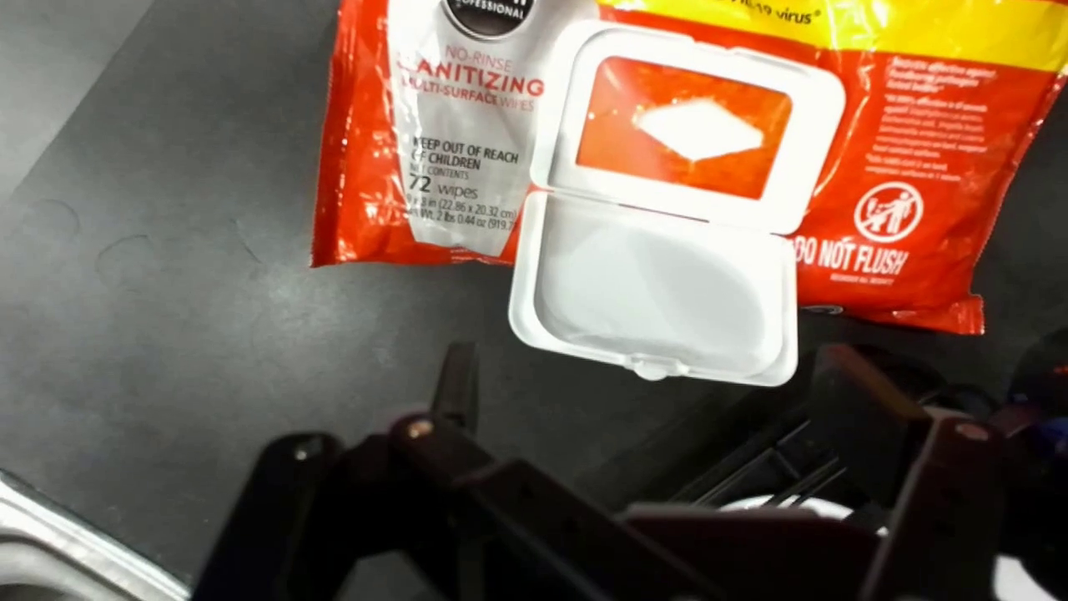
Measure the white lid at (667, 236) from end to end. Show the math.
Real span ~ 12.2 cm
Edge pixels: (642, 375), (703, 44)
Apparent span = sqrt((703 - 642)**2 + (375 - 44)**2) = 337 px
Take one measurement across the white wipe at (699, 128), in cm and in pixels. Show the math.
Real span ~ 2.2 cm
Edge pixels: (694, 99), (705, 158)
Apparent span = sqrt((705 - 694)**2 + (158 - 99)**2) = 60 px
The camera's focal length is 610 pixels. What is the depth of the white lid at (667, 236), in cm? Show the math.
Depth = focal length * real span / apparent span = 610 * 12.2 / 337 = 22.1 cm
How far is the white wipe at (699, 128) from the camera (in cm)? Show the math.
Depth = focal length * real span / apparent span = 610 * 2.2 / 60 = 22.4 cm
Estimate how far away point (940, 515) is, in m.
0.087
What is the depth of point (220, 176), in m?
0.271
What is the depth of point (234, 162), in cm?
27.0
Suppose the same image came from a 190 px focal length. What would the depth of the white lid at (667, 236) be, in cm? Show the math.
Depth = focal length * real span / apparent span = 190 * 12.2 / 337 = 6.9 cm
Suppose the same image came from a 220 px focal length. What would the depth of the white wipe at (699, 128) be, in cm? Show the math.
Depth = focal length * real span / apparent span = 220 * 2.2 / 60 = 8.1 cm
